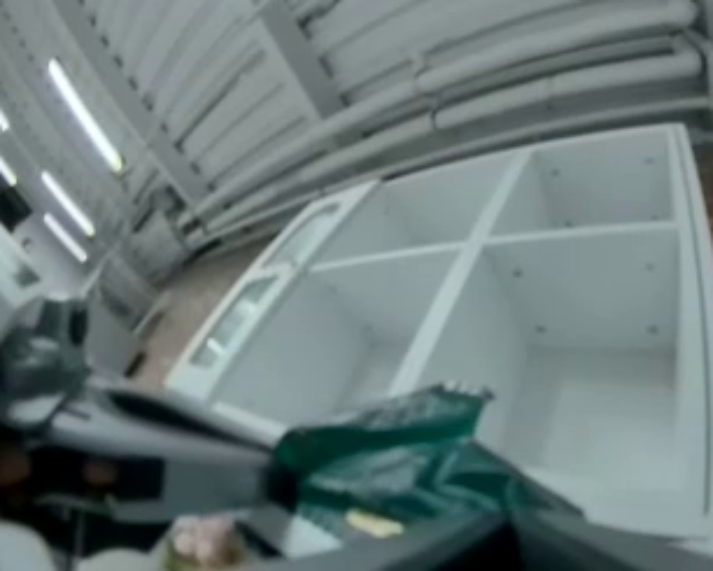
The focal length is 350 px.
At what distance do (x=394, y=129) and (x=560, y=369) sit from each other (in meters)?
1.296

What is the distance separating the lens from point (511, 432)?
47.3cm

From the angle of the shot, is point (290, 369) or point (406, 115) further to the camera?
point (406, 115)

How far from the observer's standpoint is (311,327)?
2.476 feet

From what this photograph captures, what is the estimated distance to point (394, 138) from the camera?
1505 millimetres

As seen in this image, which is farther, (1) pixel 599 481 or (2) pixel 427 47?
(2) pixel 427 47

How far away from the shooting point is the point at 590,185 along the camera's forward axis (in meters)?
0.572

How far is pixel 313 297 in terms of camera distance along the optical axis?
2.510 feet

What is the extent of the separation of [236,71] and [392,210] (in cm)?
199.7

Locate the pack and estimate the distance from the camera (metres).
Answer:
(383, 457), 0.149 metres

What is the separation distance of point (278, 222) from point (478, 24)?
178.2 cm

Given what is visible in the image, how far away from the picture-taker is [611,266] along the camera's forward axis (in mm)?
356

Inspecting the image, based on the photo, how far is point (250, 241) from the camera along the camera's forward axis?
2872 mm

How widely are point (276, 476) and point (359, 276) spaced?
0.529 metres

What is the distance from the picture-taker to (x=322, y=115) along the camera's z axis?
1.926 metres

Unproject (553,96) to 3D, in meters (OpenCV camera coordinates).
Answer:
(0.588, -0.661, 0.997)

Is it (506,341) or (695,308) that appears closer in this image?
(695,308)

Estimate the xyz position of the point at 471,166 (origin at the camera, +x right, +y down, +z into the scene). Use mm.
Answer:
(228, -260, 721)
